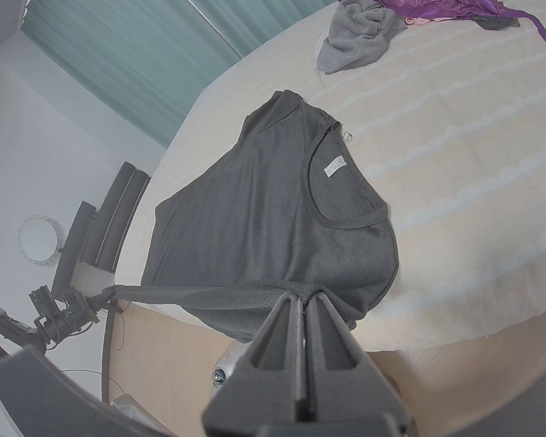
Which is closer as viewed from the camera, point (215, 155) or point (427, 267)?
point (427, 267)

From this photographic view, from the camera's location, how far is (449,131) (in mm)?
166

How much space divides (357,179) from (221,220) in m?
0.261

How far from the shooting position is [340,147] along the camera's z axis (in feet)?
0.866

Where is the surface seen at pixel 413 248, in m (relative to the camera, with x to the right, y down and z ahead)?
(0.135, 0.033, 0.163)

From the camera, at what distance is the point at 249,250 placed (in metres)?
0.304

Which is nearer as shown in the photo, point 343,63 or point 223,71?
point 343,63

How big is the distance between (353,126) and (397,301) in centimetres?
24.8

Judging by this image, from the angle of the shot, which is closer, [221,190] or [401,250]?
[401,250]

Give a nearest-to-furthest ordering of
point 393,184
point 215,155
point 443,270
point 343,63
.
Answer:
point 443,270 < point 393,184 < point 343,63 < point 215,155

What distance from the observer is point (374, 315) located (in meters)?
0.172

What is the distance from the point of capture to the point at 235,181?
15.77 inches

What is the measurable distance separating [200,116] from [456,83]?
3.369ft

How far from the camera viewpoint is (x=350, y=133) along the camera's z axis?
265mm

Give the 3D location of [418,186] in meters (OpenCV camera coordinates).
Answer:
(0.158, -0.032, 0.179)

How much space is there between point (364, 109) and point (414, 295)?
0.274 m

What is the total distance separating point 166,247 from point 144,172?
2.277 metres

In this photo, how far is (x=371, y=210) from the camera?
204 mm

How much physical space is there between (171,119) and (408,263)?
2555 mm

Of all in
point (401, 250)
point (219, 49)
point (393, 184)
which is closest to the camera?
point (401, 250)

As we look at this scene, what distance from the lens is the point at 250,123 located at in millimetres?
451

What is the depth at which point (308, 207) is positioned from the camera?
0.260 metres

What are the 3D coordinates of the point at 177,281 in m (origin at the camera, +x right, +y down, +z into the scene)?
(-0.200, 0.133, 0.397)
